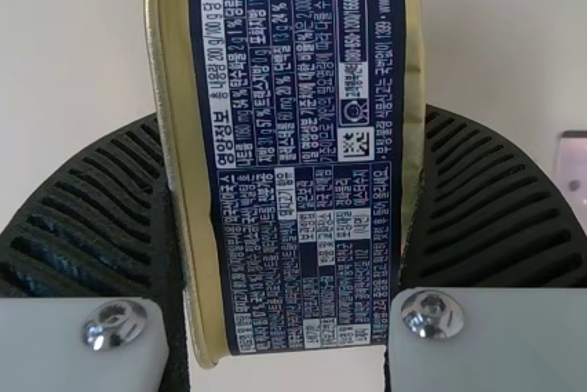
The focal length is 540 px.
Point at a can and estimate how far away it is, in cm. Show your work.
Location: (301, 148)
Opposite edges: (164, 153), (423, 138)
Size in the image = √((423 - 164)² + (153 - 138)²) = 259 px
Actual size ≈ 4.6 cm
Distance = focal length · actual size / size in the image = 540 · 4.6 / 259 = 9.6 cm
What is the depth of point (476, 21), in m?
0.183
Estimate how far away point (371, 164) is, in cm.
9.8
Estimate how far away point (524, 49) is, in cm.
18.6
